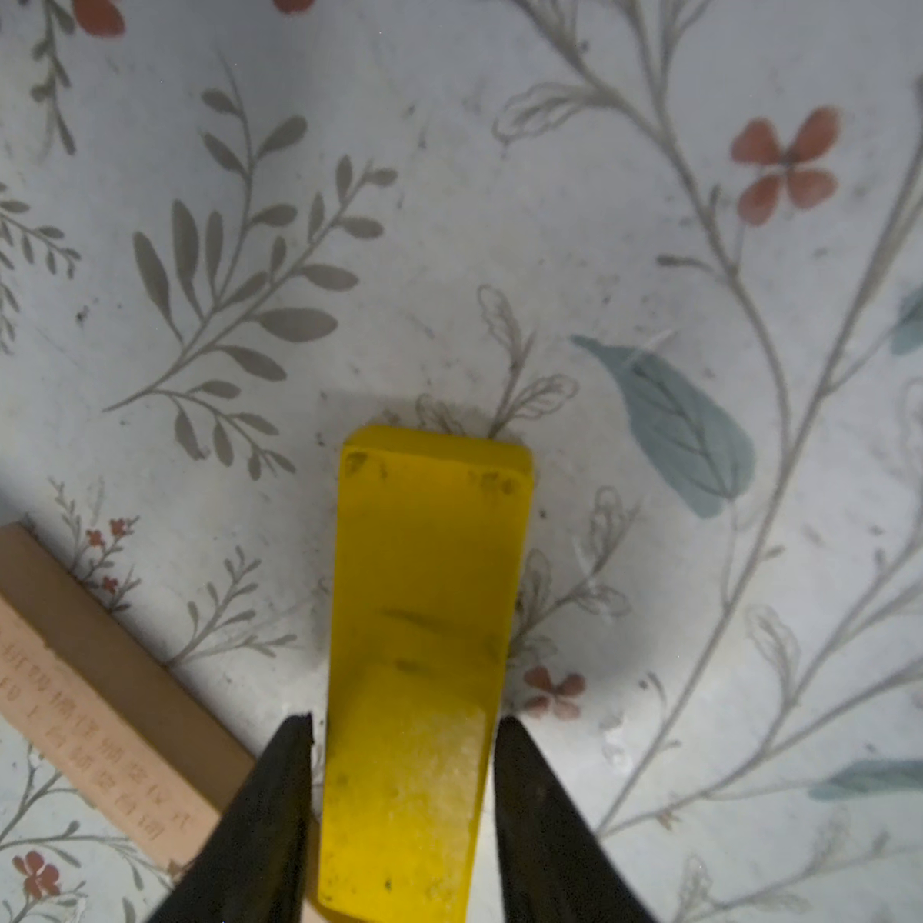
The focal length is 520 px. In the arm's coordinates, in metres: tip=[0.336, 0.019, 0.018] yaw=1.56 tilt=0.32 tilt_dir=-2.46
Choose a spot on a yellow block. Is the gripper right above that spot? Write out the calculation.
Yellow block: pixel (425, 577)
Going straight down, the gripper lands at: (409, 748)
Error right in the picture ≈ 0.004 m
Error up in the picture ≈ 0.034 m
Picture right, in the arm's axes = (cos(yaw), sin(yaw)) = (cos(1.56), sin(1.56)) = (0.011, 1.000)
Picture up, in the arm's axes = (-sin(yaw), cos(yaw)) = (-1.000, 0.011)
Move = error right * picture right + error up * picture up = 0.004 * (0.011, 1.000) + 0.034 * (-1.000, 0.011) = (-0.034, 0.004) m
New position = tip + move = (0.336, 0.019) + (-0.034, 0.004) = (0.302, 0.023) m
Length of the move = sqrt((-0.034)^2 + 0.004^2) = 0.034 m
Lined up (within 0.02 m)? 0.034 >= 0.02, so no
